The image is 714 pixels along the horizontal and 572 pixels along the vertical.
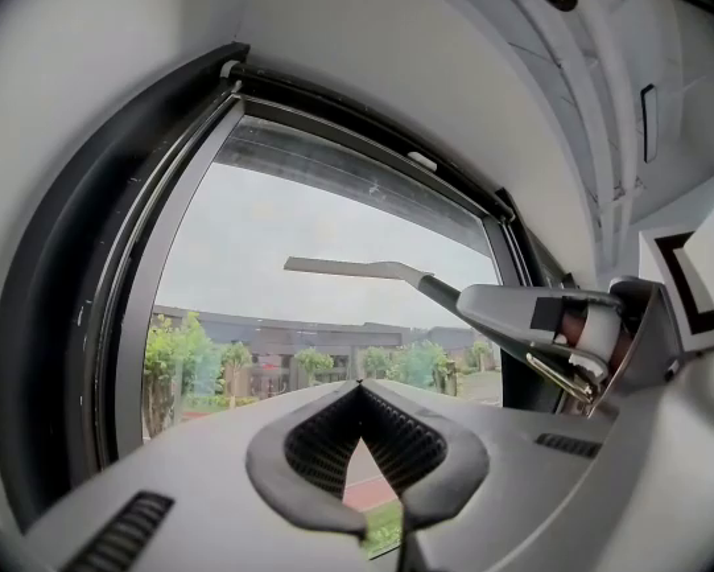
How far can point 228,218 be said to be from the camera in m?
0.258

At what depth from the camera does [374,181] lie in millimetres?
417

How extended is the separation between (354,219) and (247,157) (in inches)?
8.95

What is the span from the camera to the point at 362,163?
41.5cm

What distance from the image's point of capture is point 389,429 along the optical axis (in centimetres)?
7.9

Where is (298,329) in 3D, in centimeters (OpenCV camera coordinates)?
(-8.3, 6.2, 27.5)

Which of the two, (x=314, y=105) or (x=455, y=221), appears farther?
(x=455, y=221)

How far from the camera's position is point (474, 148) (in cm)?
45.6

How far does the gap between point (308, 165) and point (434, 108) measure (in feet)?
1.121

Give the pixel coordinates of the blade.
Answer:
(346, 266)

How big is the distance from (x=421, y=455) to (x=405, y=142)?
0.454m

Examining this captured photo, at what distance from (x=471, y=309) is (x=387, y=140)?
0.359 meters

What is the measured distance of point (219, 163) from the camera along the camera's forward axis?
259 mm

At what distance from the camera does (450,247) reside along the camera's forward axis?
485 mm

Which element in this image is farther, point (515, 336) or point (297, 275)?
point (297, 275)

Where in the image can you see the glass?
(293,332)

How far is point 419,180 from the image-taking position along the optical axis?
48.5 centimetres

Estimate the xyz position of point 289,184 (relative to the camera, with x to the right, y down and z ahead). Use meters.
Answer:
(-0.120, -0.180, 0.320)
